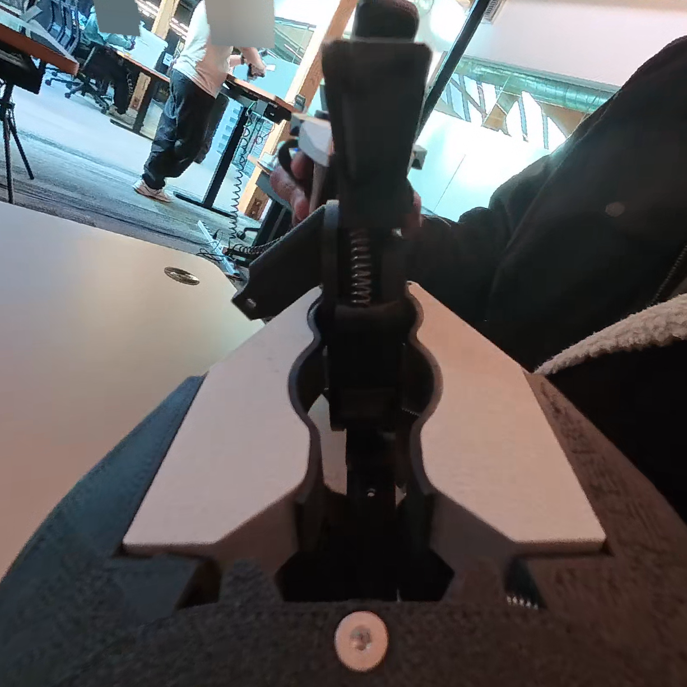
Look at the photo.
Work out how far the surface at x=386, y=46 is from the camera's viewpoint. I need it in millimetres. approx. 82 mm
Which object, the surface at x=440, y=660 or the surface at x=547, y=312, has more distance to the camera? the surface at x=547, y=312
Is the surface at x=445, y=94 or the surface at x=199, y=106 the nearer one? the surface at x=199, y=106
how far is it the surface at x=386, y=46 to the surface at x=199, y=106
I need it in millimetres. approx. 3717 mm
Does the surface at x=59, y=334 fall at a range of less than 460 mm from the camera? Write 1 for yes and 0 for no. 1
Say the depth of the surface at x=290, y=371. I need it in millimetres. approx. 96 mm
